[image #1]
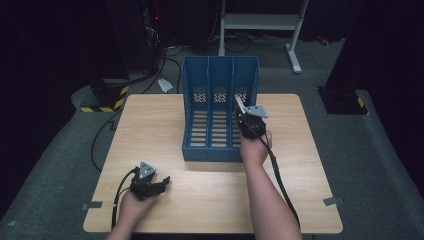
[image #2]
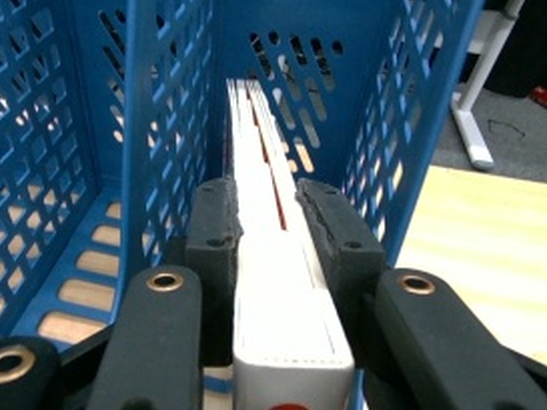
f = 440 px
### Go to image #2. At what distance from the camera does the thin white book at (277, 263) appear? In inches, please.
3.5 inches

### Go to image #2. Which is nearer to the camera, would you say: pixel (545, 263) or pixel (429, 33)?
pixel (429, 33)

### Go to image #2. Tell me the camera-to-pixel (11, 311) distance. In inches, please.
8.7 inches

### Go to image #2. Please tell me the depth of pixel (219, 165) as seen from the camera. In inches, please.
10.9 inches

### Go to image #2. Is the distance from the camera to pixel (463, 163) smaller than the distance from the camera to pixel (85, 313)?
no

